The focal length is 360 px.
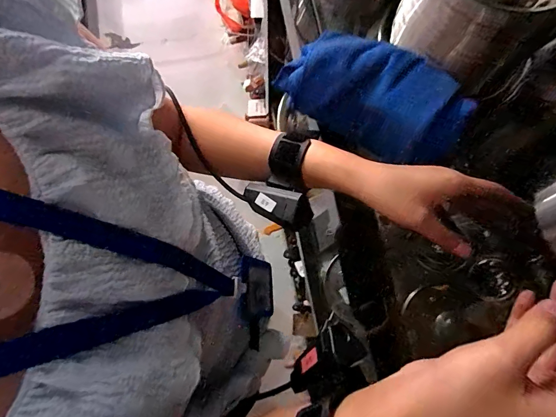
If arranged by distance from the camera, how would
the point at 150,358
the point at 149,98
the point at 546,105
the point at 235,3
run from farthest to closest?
the point at 235,3
the point at 546,105
the point at 149,98
the point at 150,358

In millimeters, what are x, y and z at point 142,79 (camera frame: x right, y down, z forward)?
(-82, -78, 214)

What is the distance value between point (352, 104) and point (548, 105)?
10.82 inches

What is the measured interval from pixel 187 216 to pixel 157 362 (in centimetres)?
9.5

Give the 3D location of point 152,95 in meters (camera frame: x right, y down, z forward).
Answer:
(-0.080, -0.072, 0.226)

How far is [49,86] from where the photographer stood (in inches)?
7.01

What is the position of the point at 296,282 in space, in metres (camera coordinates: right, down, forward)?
(0.064, 0.263, 1.270)

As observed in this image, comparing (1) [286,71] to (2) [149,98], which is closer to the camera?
(2) [149,98]

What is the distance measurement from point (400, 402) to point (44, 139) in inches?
9.81

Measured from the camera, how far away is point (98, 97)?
20.2cm

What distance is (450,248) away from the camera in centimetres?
31.4

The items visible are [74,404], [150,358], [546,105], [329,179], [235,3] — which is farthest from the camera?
[235,3]

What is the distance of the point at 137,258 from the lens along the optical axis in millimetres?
217

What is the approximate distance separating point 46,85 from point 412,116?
0.318 m

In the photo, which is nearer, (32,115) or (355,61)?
(32,115)

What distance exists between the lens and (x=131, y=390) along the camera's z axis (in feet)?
0.606

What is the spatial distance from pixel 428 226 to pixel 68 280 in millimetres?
264

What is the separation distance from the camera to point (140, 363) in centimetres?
19.8

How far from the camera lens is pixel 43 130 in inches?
7.09

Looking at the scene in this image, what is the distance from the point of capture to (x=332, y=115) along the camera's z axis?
0.399 metres

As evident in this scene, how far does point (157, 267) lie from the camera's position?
0.229 m

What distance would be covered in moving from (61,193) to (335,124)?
0.975ft

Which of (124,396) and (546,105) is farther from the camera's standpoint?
(546,105)
